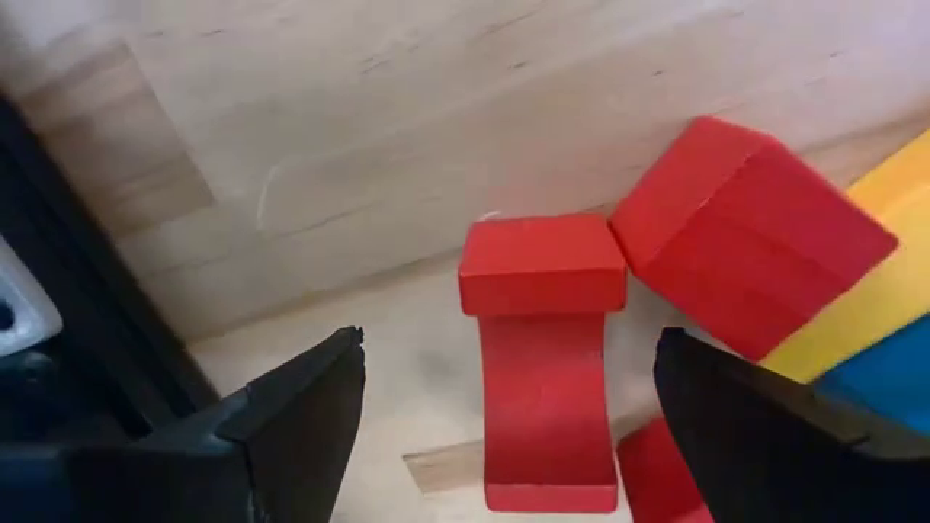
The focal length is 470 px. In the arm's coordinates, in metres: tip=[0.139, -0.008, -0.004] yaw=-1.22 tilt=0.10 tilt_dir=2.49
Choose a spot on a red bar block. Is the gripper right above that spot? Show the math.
Red bar block: pixel (544, 268)
Going straight down, the gripper lands at: (512, 347)
Error right in the picture ≈ 0.006 m
Error up in the picture ≈ 0.028 m
Picture right, in the arm's axes = (cos(yaw), sin(yaw)) = (cos(-1.22), sin(-1.22)) = (0.344, -0.939)
Picture up, in the arm's axes = (-sin(yaw), cos(yaw)) = (0.939, 0.344)
Move = error right * picture right + error up * picture up = 0.006 * (0.344, -0.939) + 0.028 * (0.939, 0.344) = (0.028, 0.004) m
Goal = tip + move = (0.139, -0.008) + (0.028, 0.004) = (0.167, -0.004) m
Length of the move = sqrt(0.028^2 + 0.004^2) = 0.028 m
Lined up (within 0.02 m)? 0.028 >= 0.02, so no
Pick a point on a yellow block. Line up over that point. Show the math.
Yellow block: pixel (887, 299)
Going straight down, the gripper lands at: (512, 347)
Error right in the picture ≈ 0.072 m
Error up in the picture ≈ 0.018 m
Picture right, in the arm's axes = (cos(yaw), sin(yaw)) = (cos(-1.22), sin(-1.22)) = (0.344, -0.939)
Picture up, in the arm's axes = (-sin(yaw), cos(yaw)) = (0.939, 0.344)
Move = error right * picture right + error up * picture up = 0.072 * (0.344, -0.939) + 0.018 * (0.939, 0.344) = (0.042, -0.061) m
Goal = tip + move = (0.139, -0.008) + (0.042, -0.061) = (0.181, -0.069) m
Length of the move = sqrt(0.042^2 + (-0.061)^2) = 0.074 m
Lined up to begin with (within 0.02 m)? 0.074 >= 0.02, so no
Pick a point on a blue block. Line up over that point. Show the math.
Blue block: pixel (879, 382)
Going straight down, the gripper lands at: (512, 347)
Error right in the picture ≈ 0.074 m
Error up in the picture ≈ 0.002 m
Picture right, in the arm's axes = (cos(yaw), sin(yaw)) = (cos(-1.22), sin(-1.22)) = (0.344, -0.939)
Picture up, in the arm's axes = (-sin(yaw), cos(yaw)) = (0.939, 0.344)
Move = error right * picture right + error up * picture up = 0.074 * (0.344, -0.939) + 0.002 * (0.939, 0.344) = (0.027, -0.069) m
Goal = tip + move = (0.139, -0.008) + (0.027, -0.069) = (0.166, -0.077) m
Length of the move = sqrt(0.027^2 + (-0.069)^2) = 0.074 m
Lined up to begin with (within 0.02 m)? 0.074 >= 0.02, so no
